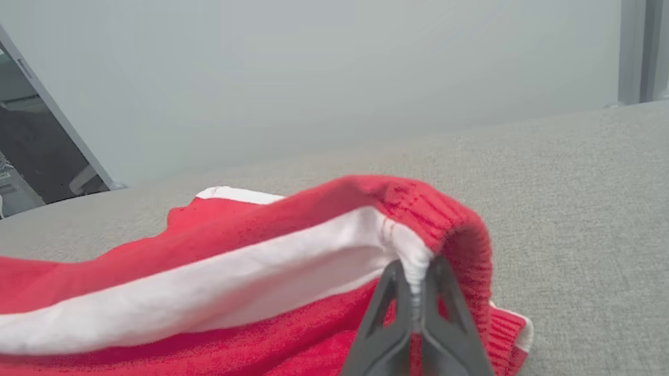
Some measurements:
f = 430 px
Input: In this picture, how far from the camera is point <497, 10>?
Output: I'd say 53.7 cm.
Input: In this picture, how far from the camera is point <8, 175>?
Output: I'd say 120.9 cm.
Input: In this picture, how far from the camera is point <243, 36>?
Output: I'd say 65.1 cm.
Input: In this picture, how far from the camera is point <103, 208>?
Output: I'd say 51.0 cm.
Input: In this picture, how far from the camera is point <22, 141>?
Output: I'd say 120.8 cm.
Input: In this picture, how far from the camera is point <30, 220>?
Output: I'd say 56.7 cm.
